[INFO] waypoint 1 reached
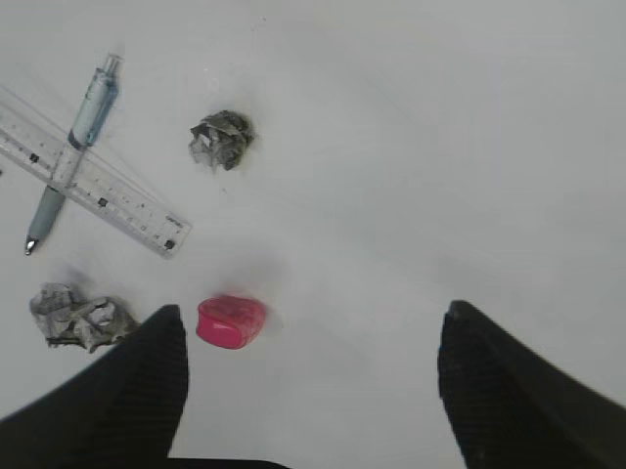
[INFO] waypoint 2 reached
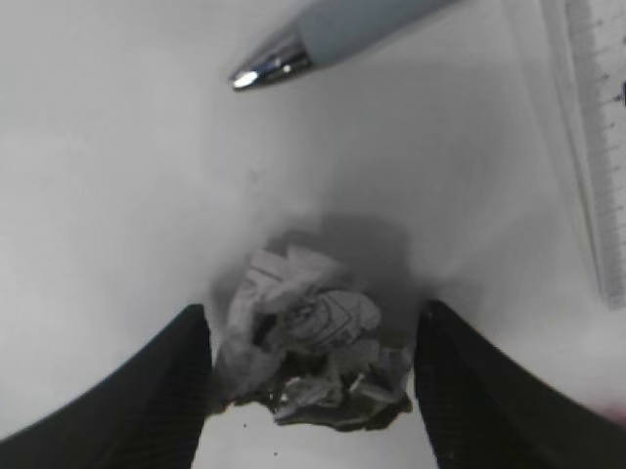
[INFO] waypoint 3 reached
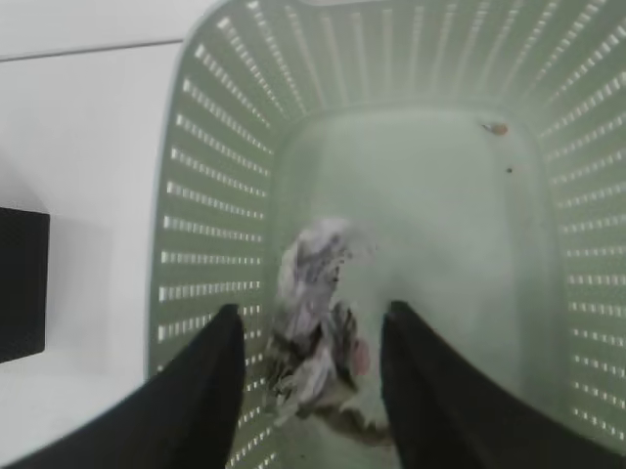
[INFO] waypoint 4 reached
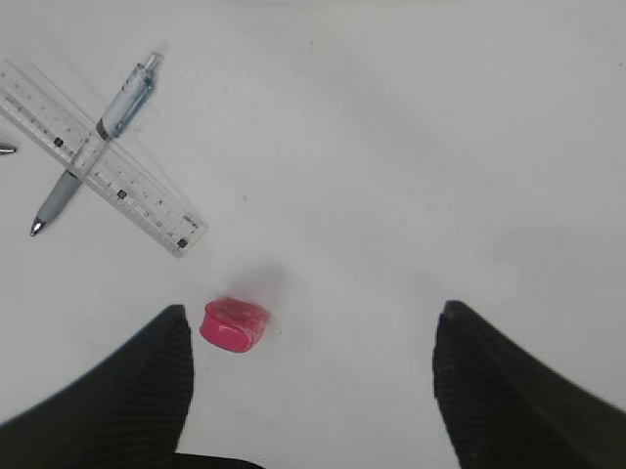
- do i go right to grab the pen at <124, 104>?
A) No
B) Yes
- A
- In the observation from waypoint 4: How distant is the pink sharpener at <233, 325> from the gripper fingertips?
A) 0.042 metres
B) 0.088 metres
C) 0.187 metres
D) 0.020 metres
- C
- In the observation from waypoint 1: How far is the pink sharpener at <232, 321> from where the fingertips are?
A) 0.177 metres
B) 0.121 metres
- A
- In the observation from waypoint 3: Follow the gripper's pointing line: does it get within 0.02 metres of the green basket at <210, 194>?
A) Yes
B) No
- B
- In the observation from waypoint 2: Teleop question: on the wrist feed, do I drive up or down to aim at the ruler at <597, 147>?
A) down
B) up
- B
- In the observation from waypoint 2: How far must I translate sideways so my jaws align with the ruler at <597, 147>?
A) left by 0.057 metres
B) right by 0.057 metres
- B
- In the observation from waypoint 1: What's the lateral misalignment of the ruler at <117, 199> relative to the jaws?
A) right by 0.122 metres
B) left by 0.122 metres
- B
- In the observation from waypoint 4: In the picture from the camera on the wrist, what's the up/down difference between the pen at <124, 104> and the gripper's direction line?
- Up by 0.011 metres
